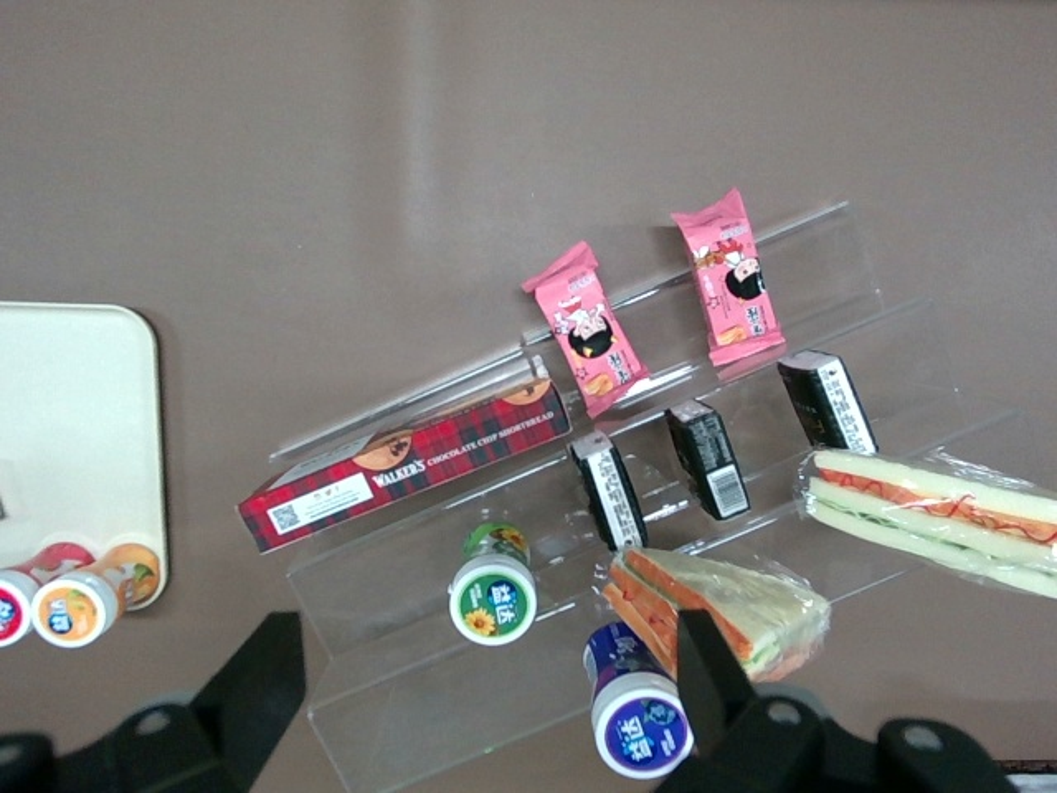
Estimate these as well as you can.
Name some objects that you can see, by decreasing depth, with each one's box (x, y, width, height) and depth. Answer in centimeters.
- white tray: [0, 302, 168, 306]; 54.5 cm
- clear acrylic display stand: [289, 205, 742, 586]; 51.7 cm
- orange bottle: [31, 544, 129, 104]; 48.1 cm
- pink snack packet: [672, 188, 112, 177]; 48.0 cm
- pink snack packet: [522, 241, 125, 177]; 47.5 cm
- red plaid cookie box: [238, 378, 333, 174]; 44.4 cm
- black small box: [570, 431, 77, 121]; 42.0 cm
- black small box: [776, 350, 101, 103]; 41.3 cm
- black small box: [666, 400, 84, 120]; 41.3 cm
- wrapped sandwich: [803, 449, 254, 149]; 35.1 cm
- wrapped sandwich: [603, 548, 226, 133]; 33.7 cm

